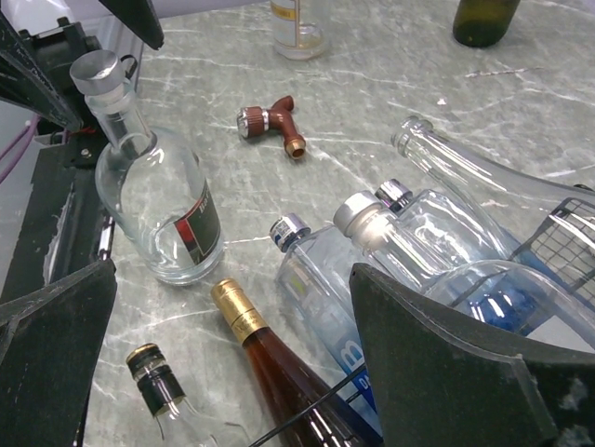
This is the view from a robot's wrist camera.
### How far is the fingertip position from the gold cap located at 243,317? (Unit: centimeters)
About 21.5 cm straight-line.

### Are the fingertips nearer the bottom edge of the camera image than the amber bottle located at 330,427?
No.

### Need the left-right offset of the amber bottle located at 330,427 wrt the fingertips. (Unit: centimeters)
6.6 cm right, roughly.

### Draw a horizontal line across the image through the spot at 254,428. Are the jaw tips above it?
Yes.

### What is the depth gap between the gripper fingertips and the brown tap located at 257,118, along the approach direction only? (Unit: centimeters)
35.3 cm in the pointing direction.

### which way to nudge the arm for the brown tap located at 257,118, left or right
Right!

